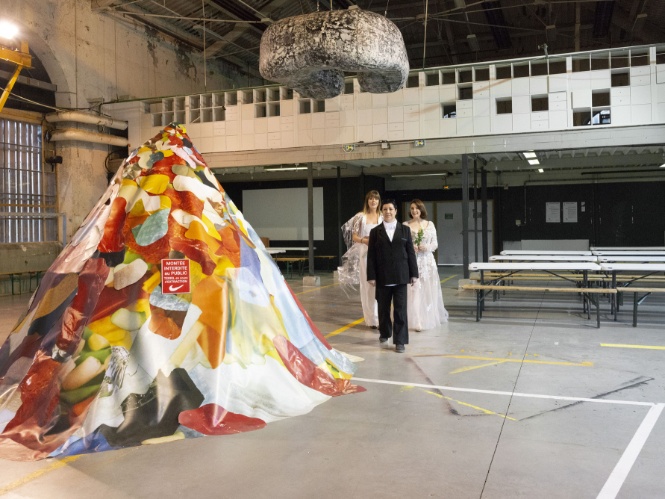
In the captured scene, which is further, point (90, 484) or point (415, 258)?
point (415, 258)

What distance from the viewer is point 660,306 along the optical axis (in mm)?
9206

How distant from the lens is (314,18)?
2657mm

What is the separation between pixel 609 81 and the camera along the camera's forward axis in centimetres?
1069

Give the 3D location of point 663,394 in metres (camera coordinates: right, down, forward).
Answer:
(2.71, 1.18, 4.45)

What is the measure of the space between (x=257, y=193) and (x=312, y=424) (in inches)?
622

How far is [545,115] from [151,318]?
9.65 meters

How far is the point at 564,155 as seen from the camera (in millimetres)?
13902

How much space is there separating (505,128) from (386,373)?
309 inches

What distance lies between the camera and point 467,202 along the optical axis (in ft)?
38.1

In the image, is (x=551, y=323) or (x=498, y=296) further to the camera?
(x=498, y=296)

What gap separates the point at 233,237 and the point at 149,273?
2.54ft

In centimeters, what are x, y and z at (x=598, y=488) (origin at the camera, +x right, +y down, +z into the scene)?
(137, 124, 282)

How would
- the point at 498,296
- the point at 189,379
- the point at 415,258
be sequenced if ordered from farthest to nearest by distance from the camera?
the point at 498,296 → the point at 415,258 → the point at 189,379

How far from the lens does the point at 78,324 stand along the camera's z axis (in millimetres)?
4017

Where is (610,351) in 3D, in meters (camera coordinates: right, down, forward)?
(3.07, 1.13, 6.03)

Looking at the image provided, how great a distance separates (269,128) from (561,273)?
319 inches

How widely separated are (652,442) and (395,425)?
163cm

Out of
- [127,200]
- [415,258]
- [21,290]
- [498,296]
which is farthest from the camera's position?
[21,290]

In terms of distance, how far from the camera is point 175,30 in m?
17.2

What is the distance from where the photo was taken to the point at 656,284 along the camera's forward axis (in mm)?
11057

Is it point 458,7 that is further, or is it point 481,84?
point 458,7

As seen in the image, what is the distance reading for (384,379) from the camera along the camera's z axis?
506 cm
